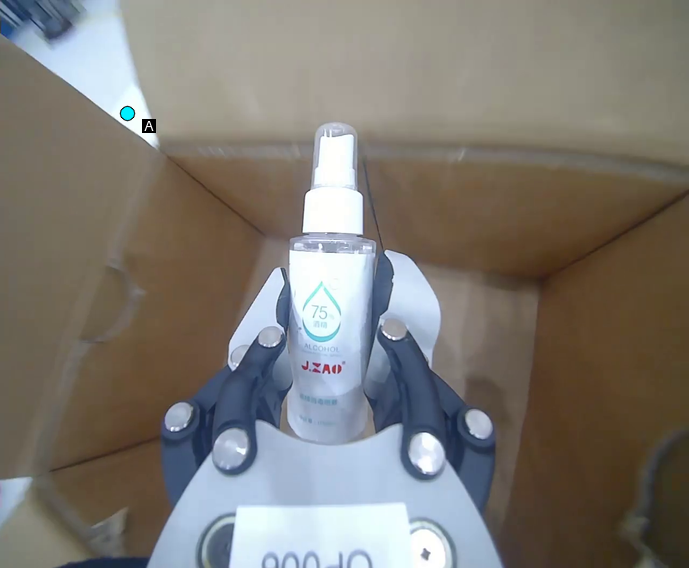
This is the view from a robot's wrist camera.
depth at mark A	481 mm
